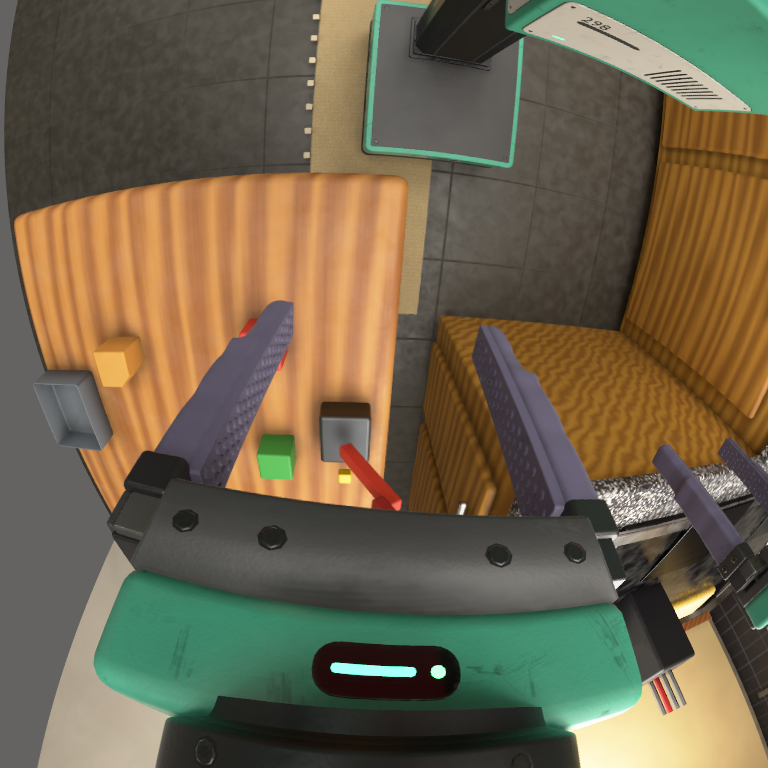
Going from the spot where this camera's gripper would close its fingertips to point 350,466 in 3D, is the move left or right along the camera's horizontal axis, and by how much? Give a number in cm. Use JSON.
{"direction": "left", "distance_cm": 4.7}

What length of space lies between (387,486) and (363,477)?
0.036 meters

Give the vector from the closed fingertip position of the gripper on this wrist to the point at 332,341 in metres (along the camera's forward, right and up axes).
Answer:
(0.362, -0.072, 0.035)

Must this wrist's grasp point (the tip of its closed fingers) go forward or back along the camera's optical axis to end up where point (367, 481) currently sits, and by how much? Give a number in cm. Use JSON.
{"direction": "forward", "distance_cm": 32.1}

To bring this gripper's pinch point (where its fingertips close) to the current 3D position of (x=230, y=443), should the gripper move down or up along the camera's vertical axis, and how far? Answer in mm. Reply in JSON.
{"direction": "down", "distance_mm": 40}

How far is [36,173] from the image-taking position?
0.892m

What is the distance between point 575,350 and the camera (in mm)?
1131

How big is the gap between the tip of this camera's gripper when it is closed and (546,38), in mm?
313

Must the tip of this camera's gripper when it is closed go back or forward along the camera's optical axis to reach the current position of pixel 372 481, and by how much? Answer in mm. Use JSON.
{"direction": "forward", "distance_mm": 319}

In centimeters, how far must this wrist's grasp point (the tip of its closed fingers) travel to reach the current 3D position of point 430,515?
11.3

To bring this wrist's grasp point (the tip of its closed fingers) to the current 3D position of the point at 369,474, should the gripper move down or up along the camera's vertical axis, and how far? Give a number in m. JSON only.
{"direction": "down", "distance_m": 0.143}

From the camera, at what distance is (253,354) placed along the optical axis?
0.120m

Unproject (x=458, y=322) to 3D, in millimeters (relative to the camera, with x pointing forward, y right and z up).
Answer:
(1242, 246, 203)

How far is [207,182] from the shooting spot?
40.3 centimetres

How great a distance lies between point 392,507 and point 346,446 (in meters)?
0.133

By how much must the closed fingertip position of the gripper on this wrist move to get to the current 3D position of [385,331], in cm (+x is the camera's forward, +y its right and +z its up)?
(35.9, 0.1, 4.8)

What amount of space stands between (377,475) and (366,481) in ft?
0.055

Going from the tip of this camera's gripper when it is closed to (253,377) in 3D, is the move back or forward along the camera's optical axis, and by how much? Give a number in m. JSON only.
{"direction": "back", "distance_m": 0.053}

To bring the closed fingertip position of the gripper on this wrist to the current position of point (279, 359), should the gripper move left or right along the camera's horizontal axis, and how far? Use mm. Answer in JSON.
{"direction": "left", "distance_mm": 41}

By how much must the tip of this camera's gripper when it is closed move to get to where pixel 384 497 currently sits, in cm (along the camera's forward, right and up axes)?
(28.6, 0.0, -16.2)
